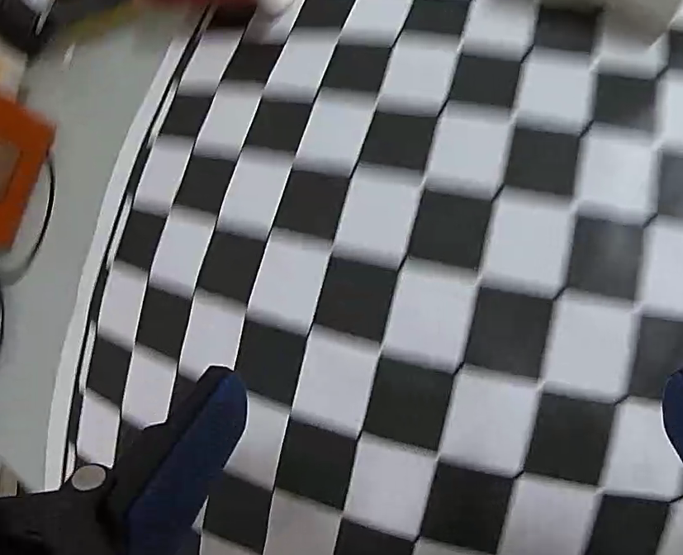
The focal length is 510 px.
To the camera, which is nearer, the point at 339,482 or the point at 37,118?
the point at 339,482

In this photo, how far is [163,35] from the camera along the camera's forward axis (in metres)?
0.36

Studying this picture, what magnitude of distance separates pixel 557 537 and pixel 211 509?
18.6 centimetres

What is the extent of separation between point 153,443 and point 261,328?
0.600ft

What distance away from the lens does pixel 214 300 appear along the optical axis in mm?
290

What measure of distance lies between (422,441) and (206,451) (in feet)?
0.50

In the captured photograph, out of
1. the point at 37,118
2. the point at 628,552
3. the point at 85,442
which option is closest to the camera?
the point at 628,552

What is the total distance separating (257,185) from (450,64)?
0.13 meters

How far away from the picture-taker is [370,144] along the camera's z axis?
0.27 meters

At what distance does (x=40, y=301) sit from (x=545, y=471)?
0.37m

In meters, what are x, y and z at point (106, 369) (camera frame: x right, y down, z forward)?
(-0.160, 0.064, 0.312)

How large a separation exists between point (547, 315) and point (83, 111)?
39.0 cm

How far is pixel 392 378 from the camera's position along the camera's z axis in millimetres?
245

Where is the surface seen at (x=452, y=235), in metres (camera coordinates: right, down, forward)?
(0.055, -0.021, 0.248)

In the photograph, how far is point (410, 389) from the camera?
240 millimetres

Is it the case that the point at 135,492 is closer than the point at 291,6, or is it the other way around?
the point at 135,492

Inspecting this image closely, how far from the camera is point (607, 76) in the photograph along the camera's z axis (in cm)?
23.3

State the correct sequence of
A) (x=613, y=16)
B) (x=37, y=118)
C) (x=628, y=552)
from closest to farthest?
(x=628, y=552), (x=613, y=16), (x=37, y=118)

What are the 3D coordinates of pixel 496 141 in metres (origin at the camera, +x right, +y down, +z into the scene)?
(0.080, -0.071, 0.249)

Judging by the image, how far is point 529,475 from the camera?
0.21 m

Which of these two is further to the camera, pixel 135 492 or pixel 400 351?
pixel 400 351

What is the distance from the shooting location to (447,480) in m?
0.23

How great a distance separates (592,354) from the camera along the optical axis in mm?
212
